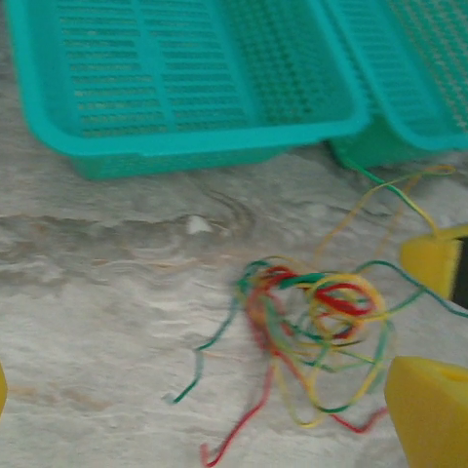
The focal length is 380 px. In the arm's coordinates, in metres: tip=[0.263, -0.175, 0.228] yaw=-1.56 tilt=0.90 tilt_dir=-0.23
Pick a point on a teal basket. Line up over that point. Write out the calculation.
Teal basket: at (137, 87)
Where the gripper would land: (111, 395)
Error right in the image ≈ 0.000 m
Error up in the image ≈ 0.282 m
Image right, in the arm's axes = (cos(yaw), sin(yaw)) = (cos(-1.56), sin(-1.56)) = (0.011, -1.000)
Image up, in the arm's axes = (-sin(yaw), cos(yaw)) = (1.000, 0.011)
Move = error right · image right + error up · image up = 0.000 · (0.011, -1.000) + 0.282 · (1.000, 0.011) = (0.282, 0.003) m
Goal = tip + move = (0.263, -0.175) + (0.282, 0.003) = (0.545, -0.172) m
Distance to move = √(0.282² + 0.003²) = 0.282 m
Lined up before the move (within 0.02 m)? 0.282 ≥ 0.02, so no
